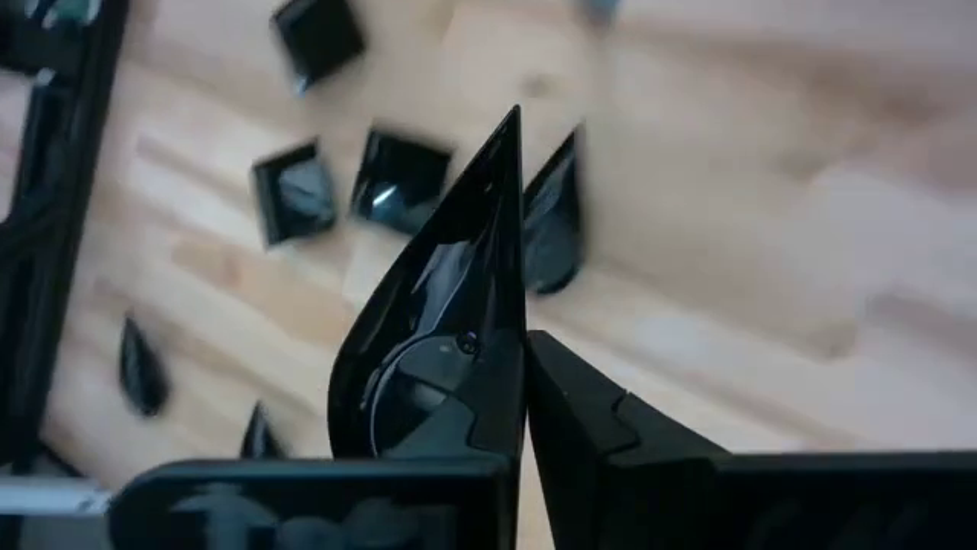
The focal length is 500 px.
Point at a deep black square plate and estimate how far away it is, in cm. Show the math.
Location: (402, 174)
Edge pixels: (388, 225), (411, 140)
Size in the image = √((411 − 388)² + (225 − 140)²) = 88 px
Real size ≈ 5.6 cm
Distance from the camera = focal length × real size ÷ size in the image = 500 × 5.6 ÷ 88 = 31.8 cm
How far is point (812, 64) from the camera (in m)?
0.24
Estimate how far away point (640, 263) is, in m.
0.27
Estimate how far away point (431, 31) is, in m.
0.31
